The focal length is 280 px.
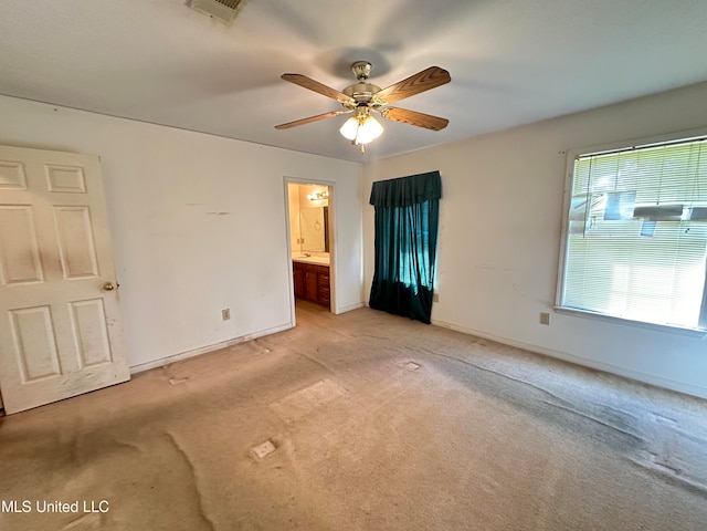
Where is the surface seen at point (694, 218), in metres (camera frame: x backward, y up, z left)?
(-2.13, 0.36, -2.61)

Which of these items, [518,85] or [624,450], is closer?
[624,450]

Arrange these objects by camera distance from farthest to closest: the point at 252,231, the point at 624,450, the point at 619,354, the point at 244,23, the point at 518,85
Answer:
the point at 252,231 > the point at 619,354 > the point at 518,85 > the point at 624,450 > the point at 244,23

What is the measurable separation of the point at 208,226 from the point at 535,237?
11.3 ft

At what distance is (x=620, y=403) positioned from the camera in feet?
7.01

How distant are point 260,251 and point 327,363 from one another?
5.19 feet

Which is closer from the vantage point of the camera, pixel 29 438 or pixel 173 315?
pixel 29 438

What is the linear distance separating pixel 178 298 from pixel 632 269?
426 centimetres

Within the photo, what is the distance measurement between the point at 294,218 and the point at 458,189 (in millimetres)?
3486

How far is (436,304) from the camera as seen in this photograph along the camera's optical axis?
3.79 metres

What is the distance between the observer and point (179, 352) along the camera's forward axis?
2910 mm

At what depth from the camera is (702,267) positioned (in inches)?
84.3

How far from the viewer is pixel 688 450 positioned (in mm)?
1689

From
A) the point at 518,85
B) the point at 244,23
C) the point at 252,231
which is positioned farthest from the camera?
the point at 252,231

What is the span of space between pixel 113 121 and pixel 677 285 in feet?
16.1

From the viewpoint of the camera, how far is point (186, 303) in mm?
2926

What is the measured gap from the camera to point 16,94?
2018 mm

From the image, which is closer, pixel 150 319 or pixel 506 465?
pixel 506 465

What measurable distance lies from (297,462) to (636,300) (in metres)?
3.02

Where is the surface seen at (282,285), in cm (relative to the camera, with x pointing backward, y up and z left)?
(-368, -27, 94)

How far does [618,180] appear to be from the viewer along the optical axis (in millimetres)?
2430

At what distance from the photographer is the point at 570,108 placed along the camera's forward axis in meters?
2.44

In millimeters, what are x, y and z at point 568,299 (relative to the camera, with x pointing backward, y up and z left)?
(-2764, -334, -2128)
